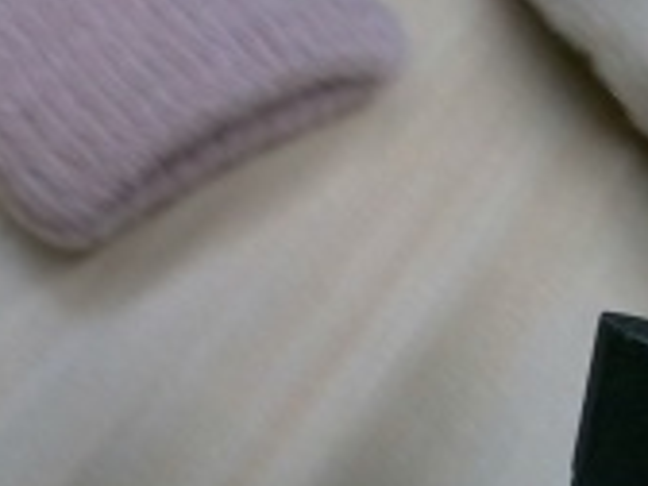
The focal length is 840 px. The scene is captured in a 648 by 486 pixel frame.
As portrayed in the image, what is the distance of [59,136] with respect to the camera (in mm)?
129

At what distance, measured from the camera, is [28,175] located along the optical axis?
0.419 feet

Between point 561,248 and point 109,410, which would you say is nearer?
point 109,410

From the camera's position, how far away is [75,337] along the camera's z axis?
0.442 feet

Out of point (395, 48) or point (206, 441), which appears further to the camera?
point (395, 48)

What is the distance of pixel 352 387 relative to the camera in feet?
0.458

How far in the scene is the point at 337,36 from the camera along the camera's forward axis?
15.1cm

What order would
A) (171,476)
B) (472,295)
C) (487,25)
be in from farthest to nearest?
(487,25) → (472,295) → (171,476)

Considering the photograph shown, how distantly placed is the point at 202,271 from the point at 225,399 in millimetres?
23

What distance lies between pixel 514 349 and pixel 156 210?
0.066 m

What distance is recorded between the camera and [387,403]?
0.139 meters

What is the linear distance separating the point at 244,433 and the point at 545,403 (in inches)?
1.98

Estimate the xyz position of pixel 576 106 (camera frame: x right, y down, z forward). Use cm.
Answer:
(4.8, -2.6, 17.6)

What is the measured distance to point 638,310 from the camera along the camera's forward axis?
15.6 centimetres

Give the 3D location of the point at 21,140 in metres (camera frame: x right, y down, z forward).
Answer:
(-0.048, -0.016, 0.129)

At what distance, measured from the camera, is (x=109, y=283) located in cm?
14.1

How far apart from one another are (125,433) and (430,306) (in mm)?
57

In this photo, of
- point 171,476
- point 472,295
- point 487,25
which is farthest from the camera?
point 487,25

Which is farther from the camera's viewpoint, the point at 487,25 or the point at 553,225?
the point at 487,25

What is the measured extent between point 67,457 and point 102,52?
6.7cm

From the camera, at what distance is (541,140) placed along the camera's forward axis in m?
0.171

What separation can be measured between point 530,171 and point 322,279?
47 mm

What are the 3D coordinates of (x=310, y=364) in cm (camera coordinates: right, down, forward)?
(-0.3, 2.0, 14.0)
